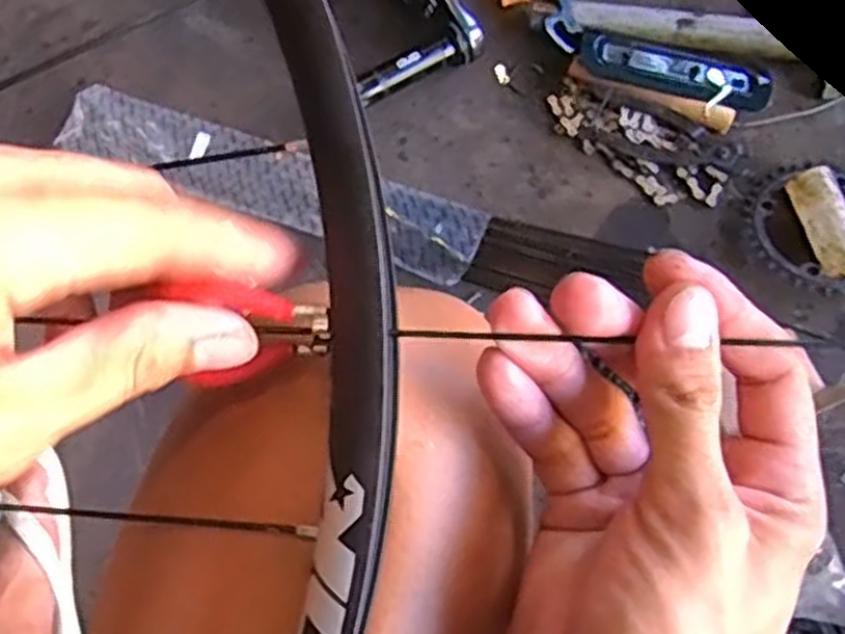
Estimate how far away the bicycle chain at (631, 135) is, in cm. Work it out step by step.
Edges: (544, 101), (731, 179)
Physical size across the view ≈ 18.7 cm
Size in pixels = √((731 − 544)² + (179 − 101)²) = 203 px
Focal length ≈ 830 px
Distance = focal length × physical size ÷ size in pixels = 830 × 18.7 ÷ 203 = 76.5 cm
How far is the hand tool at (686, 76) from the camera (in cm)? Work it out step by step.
Edges: (580, 48), (770, 95)
Physical size across the view ≈ 18.3 cm
Size in pixels = √((770 − 580)² + (95 − 48)²) = 196 px
Distance = focal length × physical size ÷ size in pixels = 830 × 18.3 ÷ 196 = 77.5 cm
